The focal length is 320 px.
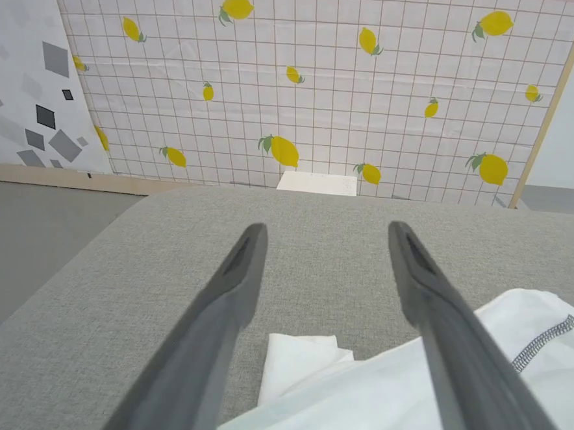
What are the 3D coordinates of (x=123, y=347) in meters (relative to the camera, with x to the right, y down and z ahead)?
(-0.121, 0.099, 0.246)

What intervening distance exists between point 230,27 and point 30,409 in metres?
0.811

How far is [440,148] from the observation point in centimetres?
83.3

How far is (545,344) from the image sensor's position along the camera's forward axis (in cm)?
21.4

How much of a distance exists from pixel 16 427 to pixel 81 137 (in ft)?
3.369

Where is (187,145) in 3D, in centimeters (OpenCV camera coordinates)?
(-29.9, -21.1, 98.4)

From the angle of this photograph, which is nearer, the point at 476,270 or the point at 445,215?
the point at 476,270

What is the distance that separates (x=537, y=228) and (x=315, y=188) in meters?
0.584

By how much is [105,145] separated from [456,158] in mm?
1055

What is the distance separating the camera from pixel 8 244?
95.1 centimetres

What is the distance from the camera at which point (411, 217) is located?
1.224 feet

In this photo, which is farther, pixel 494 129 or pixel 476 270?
pixel 494 129

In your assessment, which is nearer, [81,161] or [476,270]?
[476,270]

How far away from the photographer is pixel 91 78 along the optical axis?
3.011 ft

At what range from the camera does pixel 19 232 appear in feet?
3.257

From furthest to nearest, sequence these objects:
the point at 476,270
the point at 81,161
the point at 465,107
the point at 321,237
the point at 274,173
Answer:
the point at 81,161 → the point at 274,173 → the point at 465,107 → the point at 321,237 → the point at 476,270

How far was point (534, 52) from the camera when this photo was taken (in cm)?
66.5

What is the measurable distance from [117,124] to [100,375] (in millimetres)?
931

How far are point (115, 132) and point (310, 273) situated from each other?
3.092ft

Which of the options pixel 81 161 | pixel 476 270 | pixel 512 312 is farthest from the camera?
pixel 81 161

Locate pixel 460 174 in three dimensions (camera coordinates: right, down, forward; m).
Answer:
(0.488, -0.115, 0.861)

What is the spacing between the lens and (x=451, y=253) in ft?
1.009

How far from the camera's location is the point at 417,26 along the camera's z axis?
693mm
